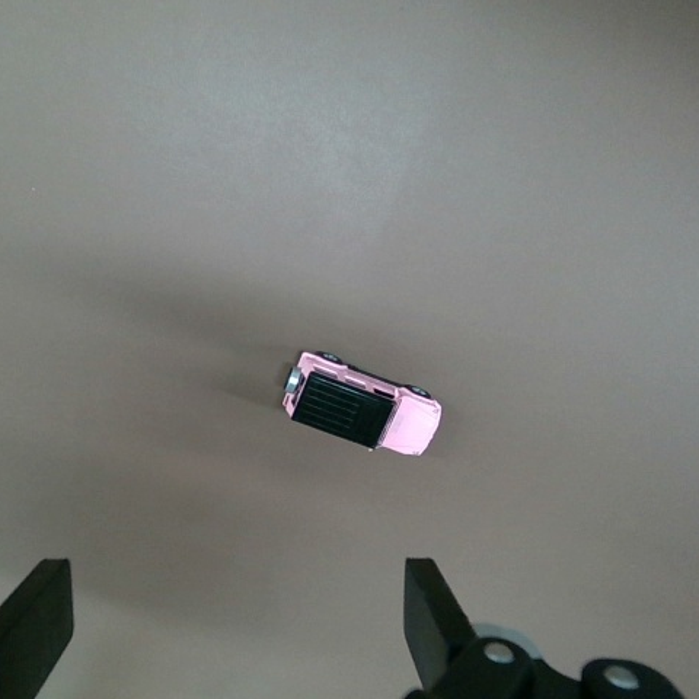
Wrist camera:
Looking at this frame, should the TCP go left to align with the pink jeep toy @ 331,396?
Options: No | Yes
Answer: No
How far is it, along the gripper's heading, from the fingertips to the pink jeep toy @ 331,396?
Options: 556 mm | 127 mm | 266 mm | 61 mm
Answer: 266 mm
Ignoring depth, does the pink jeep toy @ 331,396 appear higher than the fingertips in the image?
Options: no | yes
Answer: yes
